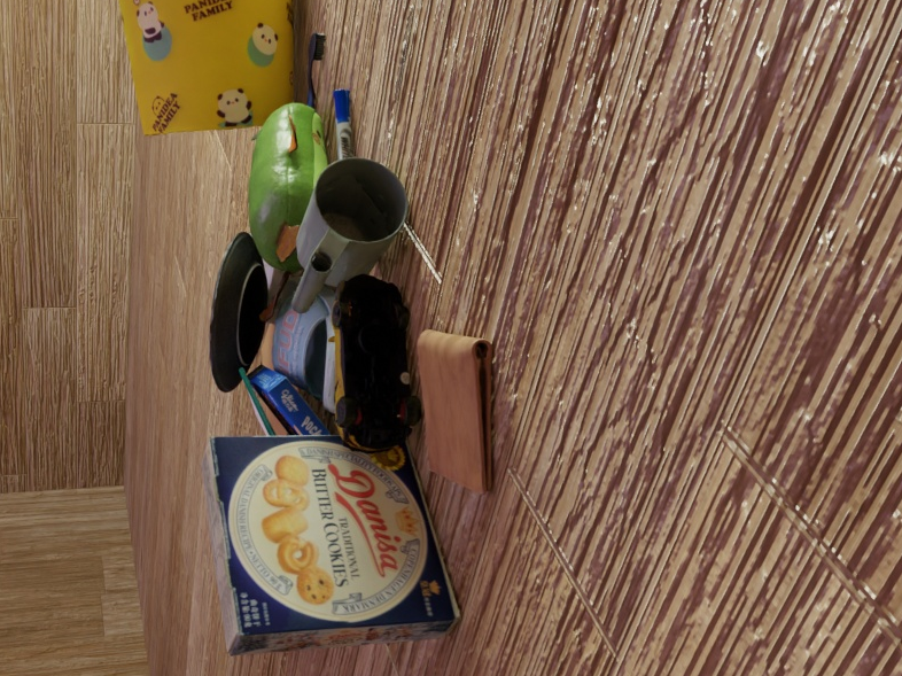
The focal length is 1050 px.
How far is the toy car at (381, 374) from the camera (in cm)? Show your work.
Opposite edges: (371, 275), (376, 453)
Actual span ≈ 15.4 cm
Span in the image = √((376 − 371)² + (453 − 275)²) = 178 px
Depth = focal length × actual span ÷ span in the image = 1050 × 15.4 ÷ 178 = 90.8 cm
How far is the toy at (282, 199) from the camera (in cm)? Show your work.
Opposite edges: (301, 103), (267, 275)
Actual span ≈ 18.5 cm
Span in the image = √((301 − 267)² + (275 − 103)²) = 175 px
Depth = focal length × actual span ÷ span in the image = 1050 × 18.5 ÷ 175 = 111.0 cm
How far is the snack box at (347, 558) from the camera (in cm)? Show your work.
Opposite edges: (213, 547), (440, 547)
Actual span ≈ 18.7 cm
Span in the image = 440 − 213 = 227 px
Depth = focal length × actual span ÷ span in the image = 1050 × 18.7 ÷ 227 = 86.5 cm
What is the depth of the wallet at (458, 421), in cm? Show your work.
Opposite edges: (454, 334), (454, 483)
Actual span ≈ 11.3 cm
Span in the image = 483 − 334 = 149 px
Depth = focal length × actual span ÷ span in the image = 1050 × 11.3 ÷ 149 = 79.6 cm
